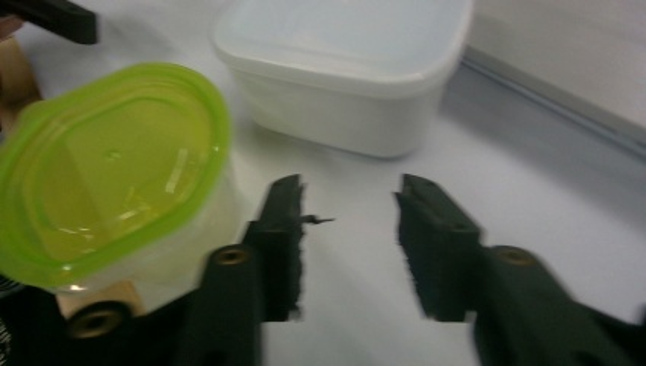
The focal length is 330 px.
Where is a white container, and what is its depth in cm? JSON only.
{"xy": [343, 69], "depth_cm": 14.2}
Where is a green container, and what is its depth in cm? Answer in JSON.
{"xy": [115, 166], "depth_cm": 14.4}
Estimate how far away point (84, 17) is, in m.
0.189
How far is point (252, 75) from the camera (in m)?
0.163
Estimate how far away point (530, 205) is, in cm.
16.7
